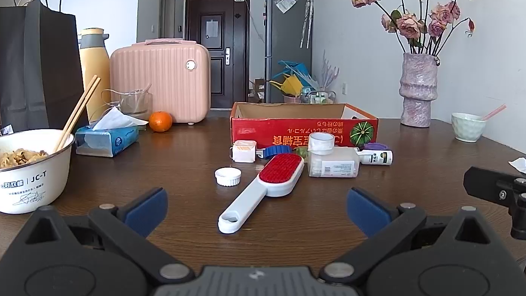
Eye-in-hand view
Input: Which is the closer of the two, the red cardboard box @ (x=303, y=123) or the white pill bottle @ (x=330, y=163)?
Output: The white pill bottle
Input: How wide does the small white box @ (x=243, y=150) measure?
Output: ~1.7 in
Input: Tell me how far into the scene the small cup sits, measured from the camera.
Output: ~24.6 in
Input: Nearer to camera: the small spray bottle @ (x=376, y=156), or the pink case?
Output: The small spray bottle
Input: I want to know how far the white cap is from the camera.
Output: ~16.9 in
